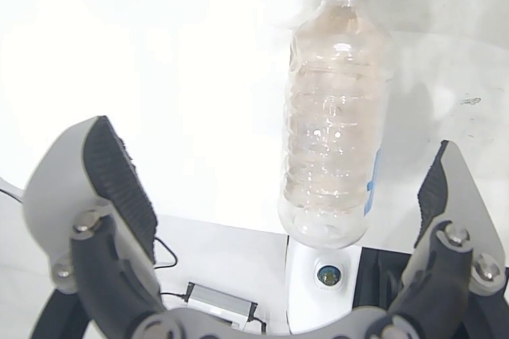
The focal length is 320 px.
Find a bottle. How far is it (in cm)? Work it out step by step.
Location: (340, 55)
Opposite edges: (287, 94), (386, 104)
Size in the image = sqrt((386 - 287)**2 + (104 - 94)**2) = 100 px
True size ~ 5.8 cm
Distance = focal length * true size / size in the image = 320 * 5.8 / 100 = 18.6 cm
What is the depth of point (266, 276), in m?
1.153
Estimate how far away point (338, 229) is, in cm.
20.2
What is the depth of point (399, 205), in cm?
26.5
